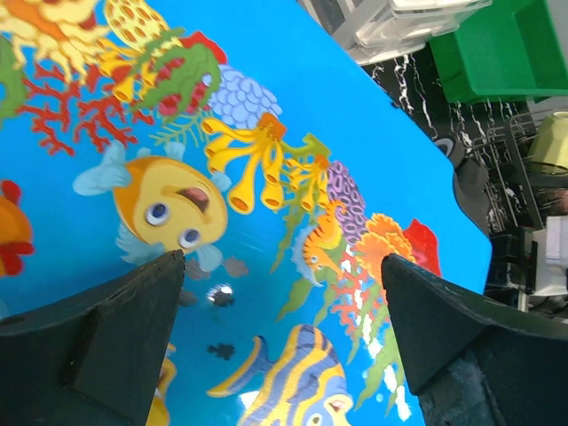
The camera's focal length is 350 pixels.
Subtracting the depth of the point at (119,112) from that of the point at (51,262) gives -25mm.
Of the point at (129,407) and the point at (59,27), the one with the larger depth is the point at (59,27).
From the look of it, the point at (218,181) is 171mm from the camera.
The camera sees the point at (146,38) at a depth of 167mm.
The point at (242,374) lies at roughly 158mm from the camera.
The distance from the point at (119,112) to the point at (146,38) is 42mm.
